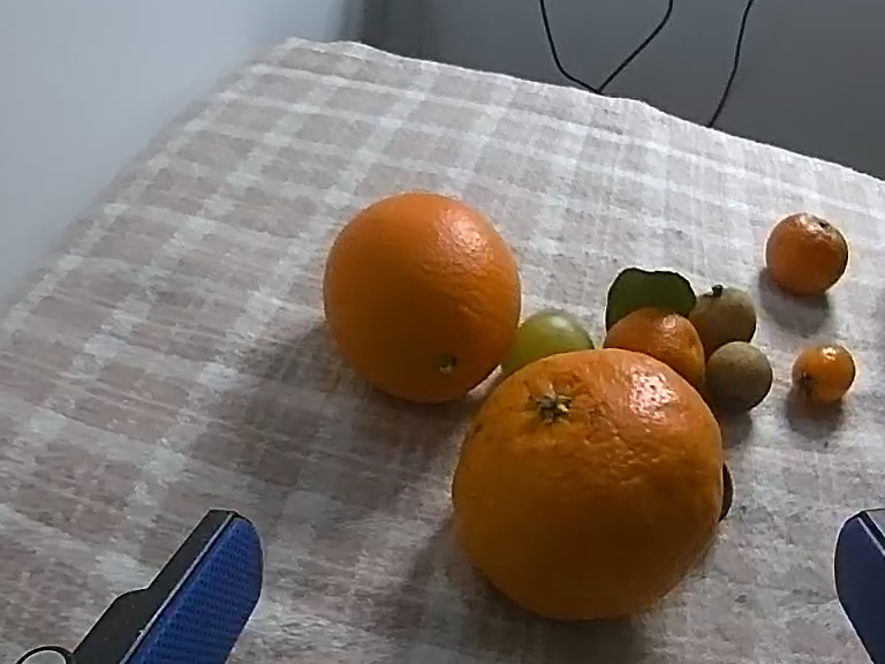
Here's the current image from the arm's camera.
Operator: Suppose a radar at the camera lens pinged once. Would the echo off the big orange located at (591, 460) arrive after the echo off the green fruit located at (534, 330)?
Robot: no
Operator: If a depth map placed the green fruit located at (534, 330) at the distance where the big orange located at (591, 460) really is, would the mapped distance for the green fruit located at (534, 330) be too high or too low?
Robot: too low
Operator: Trimming the image upward from its lower edge, which of the green fruit located at (534, 330) or the big orange located at (591, 460) is the first to be trimmed off?
Robot: the big orange
